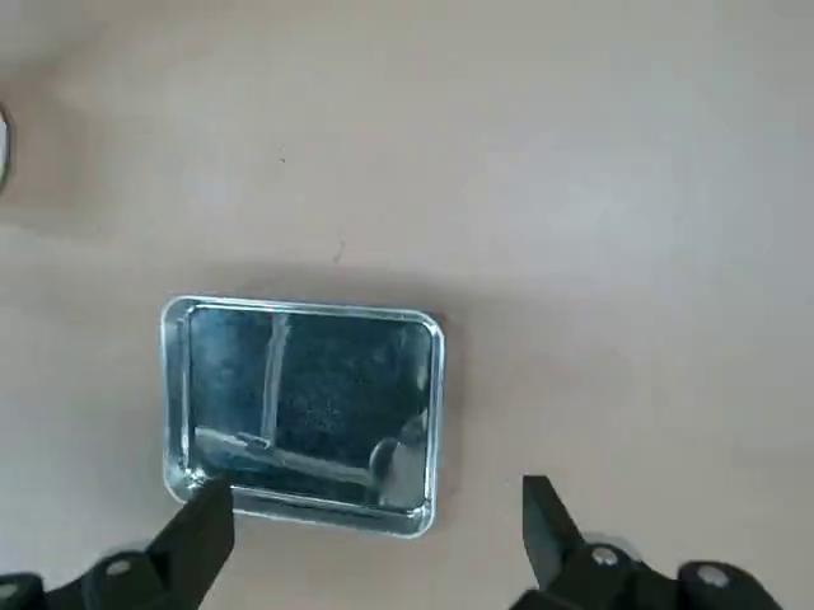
tool tip to the metal tray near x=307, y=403, distance please That's about 318 mm.
